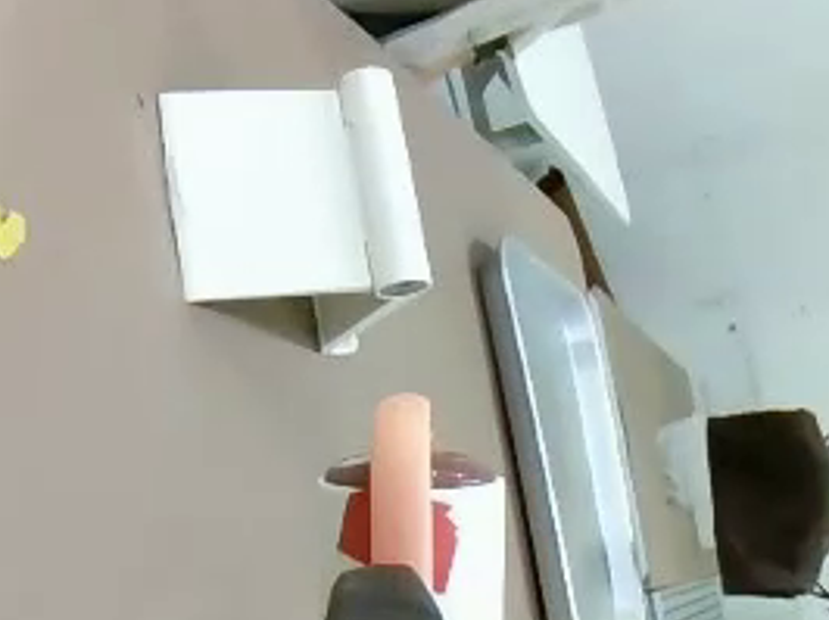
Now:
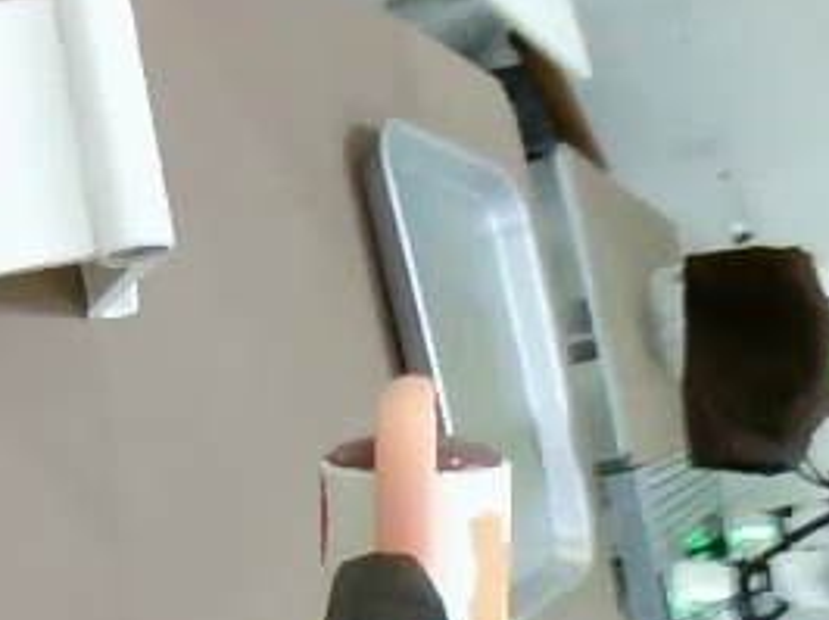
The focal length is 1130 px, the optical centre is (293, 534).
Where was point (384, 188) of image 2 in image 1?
[502, 293]
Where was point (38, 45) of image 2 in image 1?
[327, 124]
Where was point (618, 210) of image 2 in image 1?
[641, 353]
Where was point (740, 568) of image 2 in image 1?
out of view
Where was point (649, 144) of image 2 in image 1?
[663, 296]
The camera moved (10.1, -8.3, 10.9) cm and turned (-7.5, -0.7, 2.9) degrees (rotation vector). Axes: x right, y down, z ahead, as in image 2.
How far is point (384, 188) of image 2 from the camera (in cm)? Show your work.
In image 1: (502, 293)
Lens distortion: too large to triangulate
Estimated depth ≈ 71.3 cm
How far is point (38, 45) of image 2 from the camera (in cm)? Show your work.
In image 1: (327, 124)
Lens distortion: too large to triangulate
Estimated depth ≈ 36.6 cm
